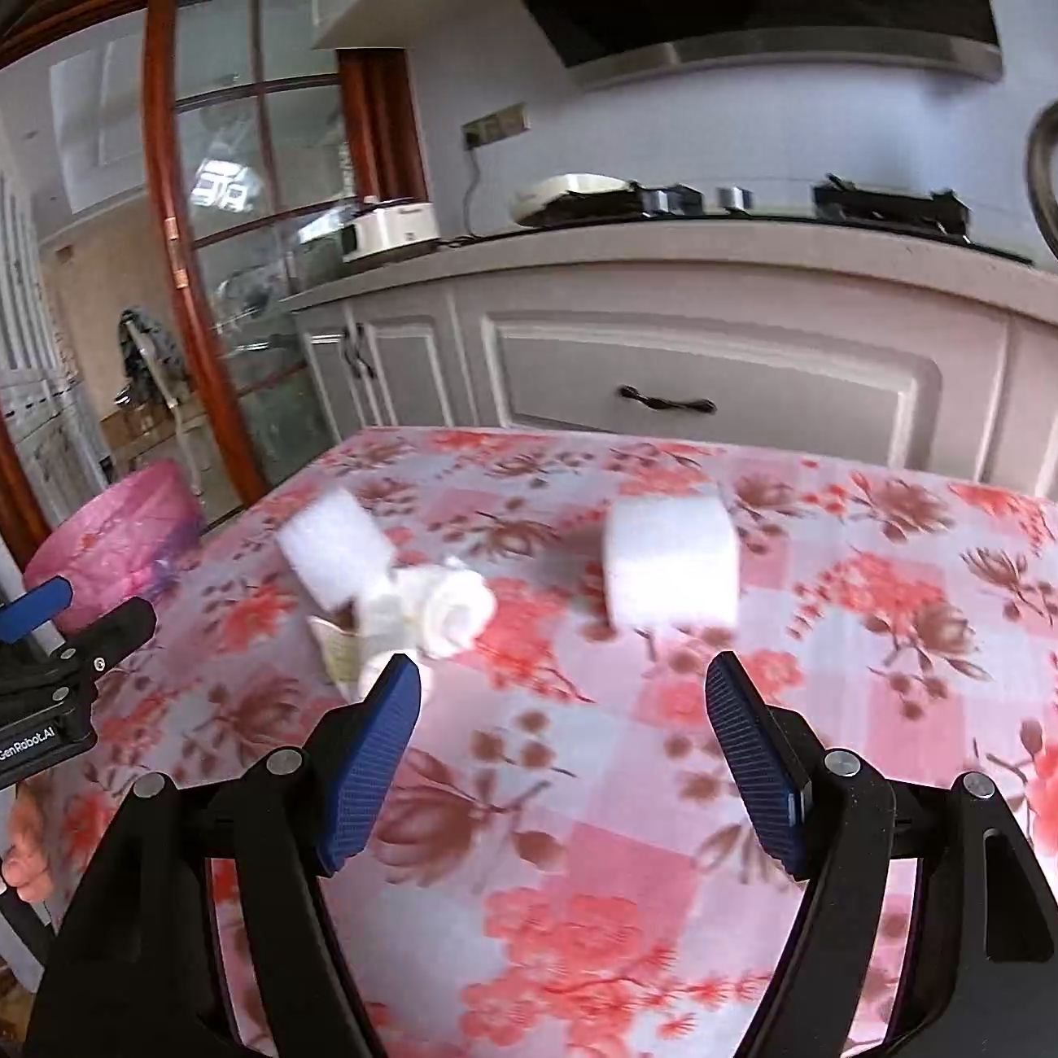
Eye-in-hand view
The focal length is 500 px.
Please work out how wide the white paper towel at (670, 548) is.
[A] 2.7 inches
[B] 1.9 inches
A
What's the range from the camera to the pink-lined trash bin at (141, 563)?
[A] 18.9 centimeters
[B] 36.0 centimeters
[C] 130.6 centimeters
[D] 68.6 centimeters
B
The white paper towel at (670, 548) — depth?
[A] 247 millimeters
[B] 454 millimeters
A
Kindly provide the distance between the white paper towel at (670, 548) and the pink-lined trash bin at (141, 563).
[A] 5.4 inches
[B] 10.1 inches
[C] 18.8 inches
C
